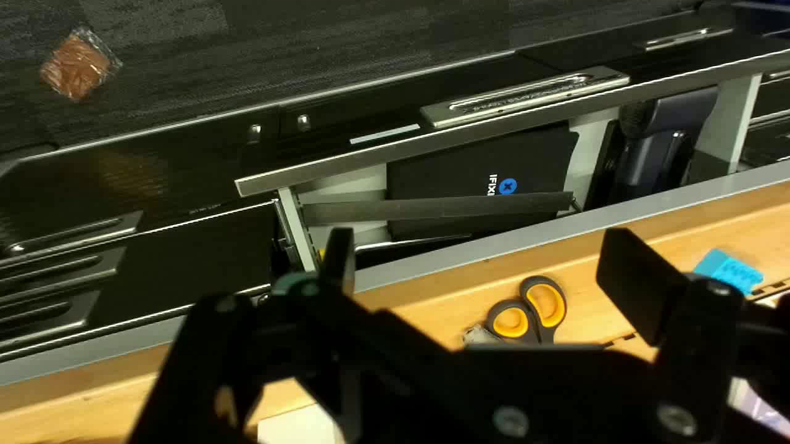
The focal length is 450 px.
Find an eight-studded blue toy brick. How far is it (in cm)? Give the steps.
Position in the image: (719, 266)
Opposite edges: (703, 259), (756, 284)
Span in the image = sqrt((756 - 703)^2 + (284 - 259)^2) = 59 px
Actual span: about 6.2 cm
Depth = focal length * actual span / span in the image = 450 * 6.2 / 59 = 47.3 cm
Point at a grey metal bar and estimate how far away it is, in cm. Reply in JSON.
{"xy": [533, 202], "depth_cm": 52.5}
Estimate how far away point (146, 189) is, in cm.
76.9
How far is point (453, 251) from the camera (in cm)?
47.8
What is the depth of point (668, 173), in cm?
52.7
